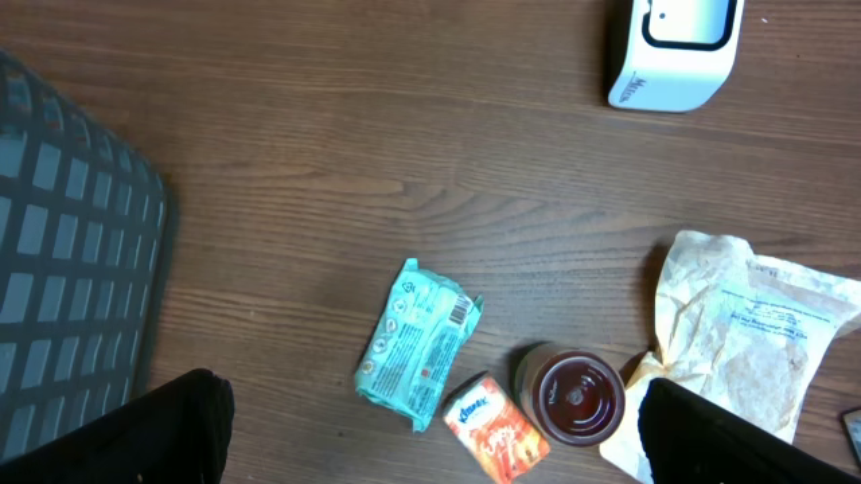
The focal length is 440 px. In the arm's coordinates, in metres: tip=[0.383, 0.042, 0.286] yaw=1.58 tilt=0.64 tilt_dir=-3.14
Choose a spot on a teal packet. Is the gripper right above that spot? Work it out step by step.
Teal packet: at (428, 320)
Going straight down, the gripper lands at: (427, 343)
Offset right in the picture ≈ 0.000 m
Offset up in the picture ≈ 0.019 m
Picture right, in the arm's axes = (cos(yaw), sin(yaw)) = (cos(1.58), sin(1.58)) = (-0.009, 1.000)
Picture up, in the arm's axes = (-sin(yaw), cos(yaw)) = (-1.000, -0.009)
Move = offset right * picture right + offset up * picture up = 0.000 * (-0.009, 1.000) + 0.019 * (-1.000, -0.009) = (-0.019, 0.000) m
Target = tip + move = (0.383, 0.042) + (-0.019, 0.000) = (0.364, 0.042) m
Length of the move = sqrt((-0.019)^2 + 0.000^2) = 0.019 m
Lined up (within 0.02 m)? 0.019 < 0.02, so yes
